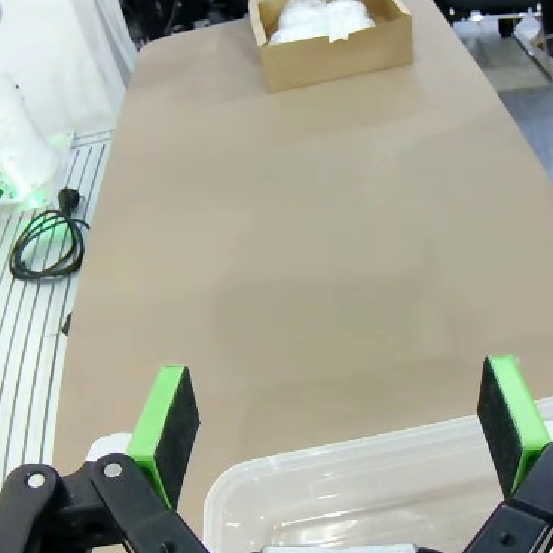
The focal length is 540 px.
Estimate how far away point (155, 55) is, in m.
0.997
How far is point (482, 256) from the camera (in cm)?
56.9
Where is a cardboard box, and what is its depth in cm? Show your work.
Pixel: (293, 64)
Edges: (255, 40), (405, 10)
Apparent span = sqrt((405 - 255)**2 + (40 - 10)**2) = 153 px
True span ~ 23.6 cm
Depth = focal length * true span / apparent span = 540 * 23.6 / 153 = 83.3 cm
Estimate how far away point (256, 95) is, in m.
0.842
